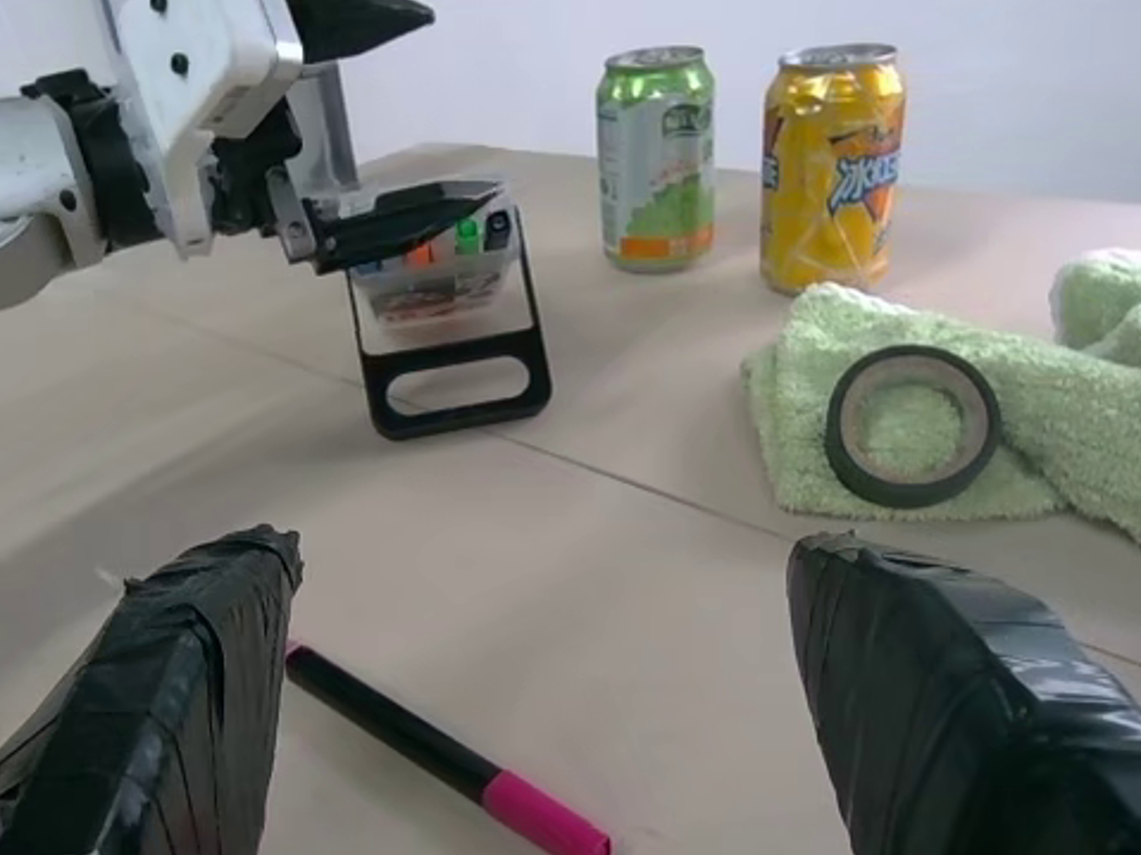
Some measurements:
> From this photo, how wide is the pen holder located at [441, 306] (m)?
Roughly 0.080 m
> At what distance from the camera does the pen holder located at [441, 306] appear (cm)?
Roughly 40.3 cm
